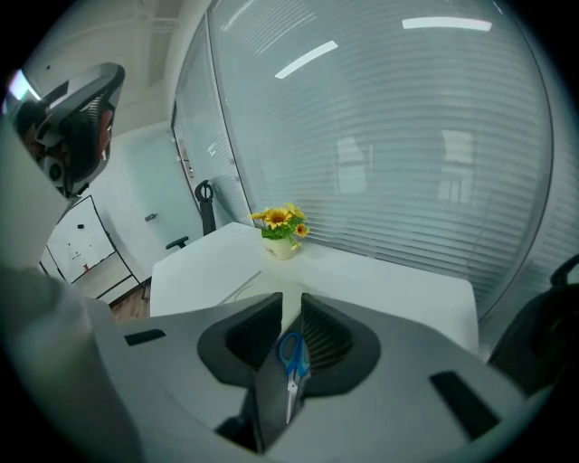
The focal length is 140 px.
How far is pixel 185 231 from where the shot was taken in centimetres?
195.8

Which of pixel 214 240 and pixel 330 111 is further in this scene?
pixel 214 240

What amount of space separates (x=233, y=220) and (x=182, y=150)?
5.803 ft

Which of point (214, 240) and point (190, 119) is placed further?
point (190, 119)

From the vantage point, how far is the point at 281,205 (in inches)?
21.75

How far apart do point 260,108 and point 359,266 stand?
60.1 centimetres

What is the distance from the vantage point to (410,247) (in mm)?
286

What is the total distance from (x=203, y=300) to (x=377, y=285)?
1.508ft

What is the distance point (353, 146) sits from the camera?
0.918 ft

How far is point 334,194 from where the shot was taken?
1.241 feet

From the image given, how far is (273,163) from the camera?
0.473 m

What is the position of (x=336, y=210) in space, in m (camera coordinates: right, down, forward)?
(0.138, -0.060, 0.396)

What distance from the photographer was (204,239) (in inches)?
29.40

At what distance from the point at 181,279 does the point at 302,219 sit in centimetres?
51.2

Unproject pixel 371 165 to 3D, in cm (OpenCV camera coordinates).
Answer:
(18.6, -15.1, 27.3)

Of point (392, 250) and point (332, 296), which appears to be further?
point (392, 250)

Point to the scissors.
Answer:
(291,355)

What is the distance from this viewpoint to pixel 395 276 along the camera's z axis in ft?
0.889
